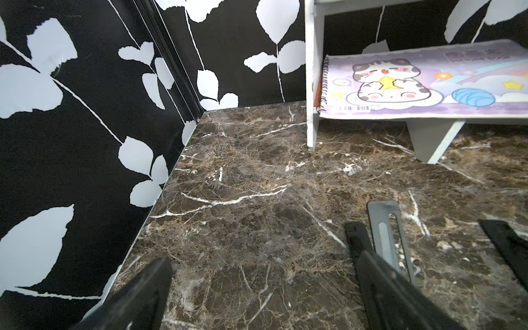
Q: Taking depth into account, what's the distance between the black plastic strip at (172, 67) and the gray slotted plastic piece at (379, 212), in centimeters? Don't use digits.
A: Sixty-one centimetres.
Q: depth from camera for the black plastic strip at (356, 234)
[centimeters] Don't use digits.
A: Twenty-seven centimetres.
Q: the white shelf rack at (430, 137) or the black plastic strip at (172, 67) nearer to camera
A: The white shelf rack.
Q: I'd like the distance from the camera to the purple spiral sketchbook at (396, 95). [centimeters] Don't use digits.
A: Twenty-seven centimetres.
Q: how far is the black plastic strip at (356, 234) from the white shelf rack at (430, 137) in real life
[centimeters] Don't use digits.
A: Nineteen centimetres.
